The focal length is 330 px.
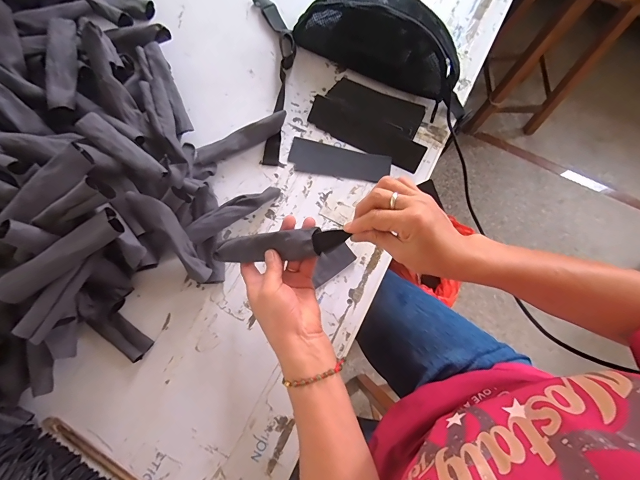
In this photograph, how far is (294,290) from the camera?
0.384 metres

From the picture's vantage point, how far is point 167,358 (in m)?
0.454

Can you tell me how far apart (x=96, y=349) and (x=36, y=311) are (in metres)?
0.102

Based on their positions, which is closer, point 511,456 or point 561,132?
point 511,456

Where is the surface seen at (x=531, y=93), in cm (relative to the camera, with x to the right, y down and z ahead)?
(91.7, -63.4, 141.9)

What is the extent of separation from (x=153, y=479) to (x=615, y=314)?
56.5 centimetres

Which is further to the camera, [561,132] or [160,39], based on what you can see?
[561,132]

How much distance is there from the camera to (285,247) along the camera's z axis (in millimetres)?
394

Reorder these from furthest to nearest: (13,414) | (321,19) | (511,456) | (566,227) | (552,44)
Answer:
(566,227)
(552,44)
(321,19)
(13,414)
(511,456)

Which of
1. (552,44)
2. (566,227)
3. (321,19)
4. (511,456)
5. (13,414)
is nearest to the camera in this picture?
(511,456)

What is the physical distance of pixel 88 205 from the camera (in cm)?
37.3

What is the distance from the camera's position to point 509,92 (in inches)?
56.88

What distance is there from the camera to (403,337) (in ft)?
1.746

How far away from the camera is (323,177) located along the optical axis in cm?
51.9

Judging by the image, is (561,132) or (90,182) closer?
(90,182)

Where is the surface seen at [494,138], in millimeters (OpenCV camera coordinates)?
(737, -430, 1387)

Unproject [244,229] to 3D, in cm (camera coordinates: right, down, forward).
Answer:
(-11.4, -1.6, 49.9)

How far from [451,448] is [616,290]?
0.760 ft

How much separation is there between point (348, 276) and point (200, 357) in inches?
9.25

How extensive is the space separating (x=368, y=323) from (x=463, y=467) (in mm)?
303

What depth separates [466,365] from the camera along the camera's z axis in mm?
492

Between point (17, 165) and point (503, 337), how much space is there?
4.553ft

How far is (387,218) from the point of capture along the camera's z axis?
326mm
